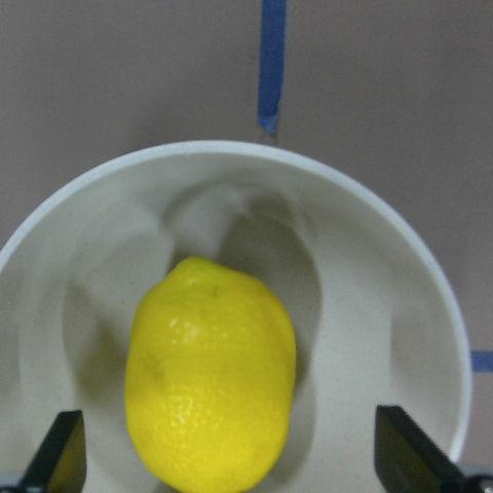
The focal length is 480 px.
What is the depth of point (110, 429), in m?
0.20
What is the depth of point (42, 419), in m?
0.18
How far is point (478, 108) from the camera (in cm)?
19.0
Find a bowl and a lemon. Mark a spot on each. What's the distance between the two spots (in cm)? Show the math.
Bowl: pixel (364, 290), depth ≈ 18.7 cm
Lemon: pixel (213, 353), depth ≈ 15.4 cm
Gap in the image plane ≈ 6.3 cm
Depth gap = 18.7 − 15.4 = 3.3 cm
Total distance = √(gap in the image plane² + depth gap²) = √(6.3² + 3.3²) = 7.1 cm
